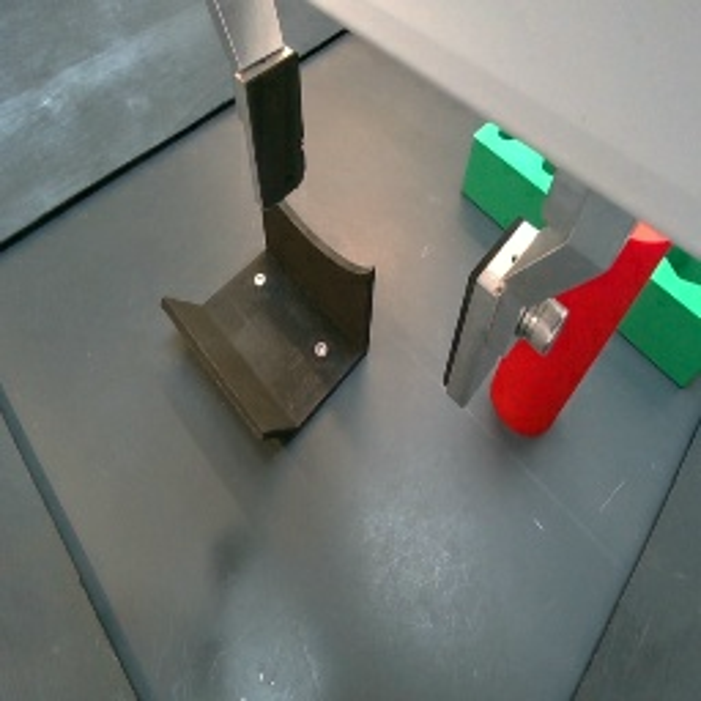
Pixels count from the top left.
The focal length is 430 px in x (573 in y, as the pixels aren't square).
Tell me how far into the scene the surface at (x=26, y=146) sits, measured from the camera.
roughly 39.7 cm
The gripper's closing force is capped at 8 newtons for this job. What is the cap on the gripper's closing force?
The closing force is capped at 8 newtons.
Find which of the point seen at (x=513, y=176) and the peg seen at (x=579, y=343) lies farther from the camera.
the point seen at (x=513, y=176)
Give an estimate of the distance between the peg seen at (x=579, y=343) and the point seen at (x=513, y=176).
roughly 17.6 cm
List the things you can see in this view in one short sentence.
I can see two gripper fingers, a black cradle-shaped bracket, a red rounded rod and green notched blocks on a grey surface.
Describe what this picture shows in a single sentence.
A wrist camera looks down past a gripper's metal fingers at a grey work surface holding a dark bracket with two screws, a red round-ended piece and green notched parts.
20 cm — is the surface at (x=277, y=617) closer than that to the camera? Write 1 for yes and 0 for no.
0
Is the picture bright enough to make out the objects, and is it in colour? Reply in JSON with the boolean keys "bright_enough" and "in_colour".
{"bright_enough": true, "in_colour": true}
